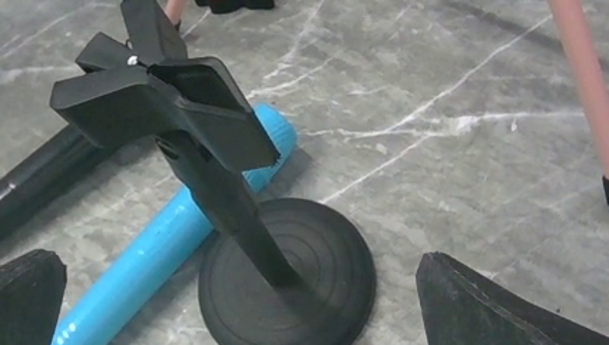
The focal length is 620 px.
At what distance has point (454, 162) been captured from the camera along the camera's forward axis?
0.405m

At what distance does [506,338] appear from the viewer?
0.098m

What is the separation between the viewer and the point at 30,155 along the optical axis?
44.3 centimetres

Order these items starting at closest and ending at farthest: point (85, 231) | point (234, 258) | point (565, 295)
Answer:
point (565, 295) → point (234, 258) → point (85, 231)

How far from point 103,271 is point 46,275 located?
295 millimetres

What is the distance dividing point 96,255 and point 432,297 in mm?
335

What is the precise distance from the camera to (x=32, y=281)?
0.424 ft

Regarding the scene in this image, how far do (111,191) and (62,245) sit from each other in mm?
52

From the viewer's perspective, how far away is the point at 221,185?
0.256 metres

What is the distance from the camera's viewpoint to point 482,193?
0.391 meters

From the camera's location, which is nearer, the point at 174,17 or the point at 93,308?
the point at 93,308

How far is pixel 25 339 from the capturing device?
0.124 metres

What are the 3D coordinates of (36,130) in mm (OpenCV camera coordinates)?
(-220, -34, 494)

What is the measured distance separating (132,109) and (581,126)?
0.998ft

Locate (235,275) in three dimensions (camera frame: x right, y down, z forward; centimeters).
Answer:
(-4.3, 6.4, 38.0)

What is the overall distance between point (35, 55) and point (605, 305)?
0.479 metres

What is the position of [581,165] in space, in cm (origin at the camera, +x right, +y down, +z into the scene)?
(16.6, -0.4, 38.7)

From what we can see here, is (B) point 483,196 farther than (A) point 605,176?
Yes

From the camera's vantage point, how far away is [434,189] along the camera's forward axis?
0.399m

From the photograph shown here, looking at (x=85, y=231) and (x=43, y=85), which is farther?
(x=43, y=85)

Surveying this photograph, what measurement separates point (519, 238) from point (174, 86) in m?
0.259

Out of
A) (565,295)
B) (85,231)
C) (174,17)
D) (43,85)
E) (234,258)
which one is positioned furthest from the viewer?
(43,85)

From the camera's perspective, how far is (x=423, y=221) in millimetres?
390
